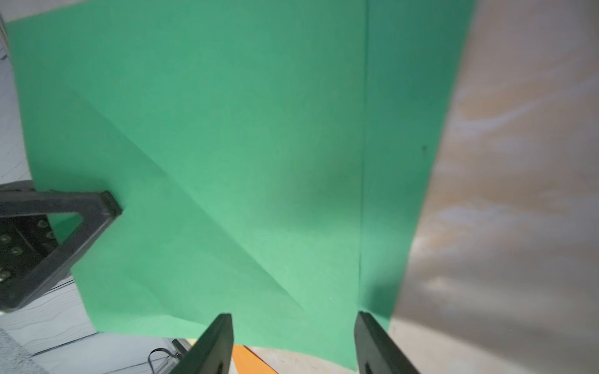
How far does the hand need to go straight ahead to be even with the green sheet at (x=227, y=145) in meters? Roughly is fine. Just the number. 0.03
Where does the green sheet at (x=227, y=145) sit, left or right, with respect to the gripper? left
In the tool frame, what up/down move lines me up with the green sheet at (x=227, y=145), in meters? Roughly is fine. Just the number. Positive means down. -0.07
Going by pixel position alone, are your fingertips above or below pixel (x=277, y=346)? above
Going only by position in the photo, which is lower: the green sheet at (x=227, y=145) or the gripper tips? the gripper tips
